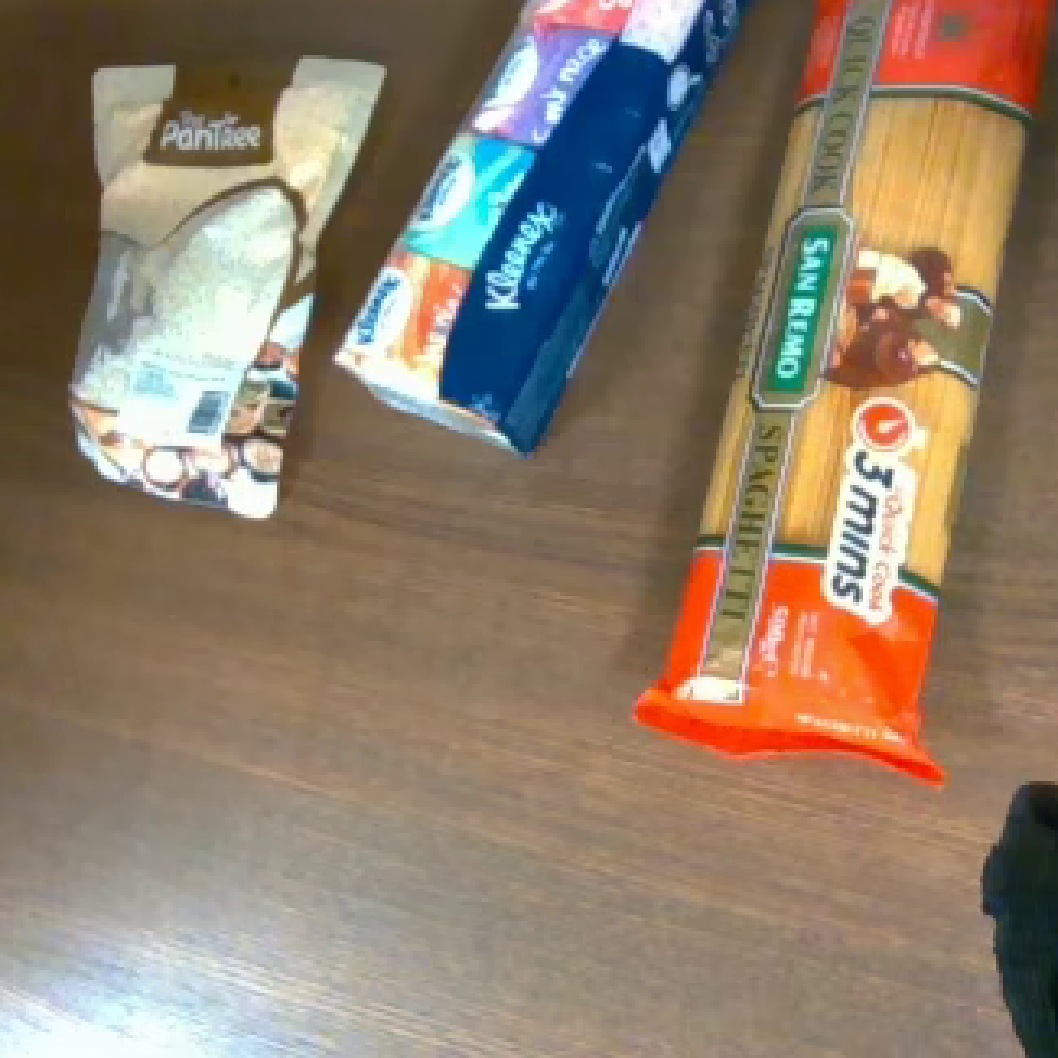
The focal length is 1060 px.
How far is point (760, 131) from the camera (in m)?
0.44
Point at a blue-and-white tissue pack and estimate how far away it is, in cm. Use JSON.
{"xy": [564, 161], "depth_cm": 39.6}
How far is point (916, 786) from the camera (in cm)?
35.1
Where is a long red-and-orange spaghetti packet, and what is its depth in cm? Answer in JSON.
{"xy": [848, 375], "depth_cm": 35.9}
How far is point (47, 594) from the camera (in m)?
0.48
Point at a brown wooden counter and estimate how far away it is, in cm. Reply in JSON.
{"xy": [421, 704], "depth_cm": 41.3}
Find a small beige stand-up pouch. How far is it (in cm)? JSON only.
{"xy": [196, 278], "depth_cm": 47.6}
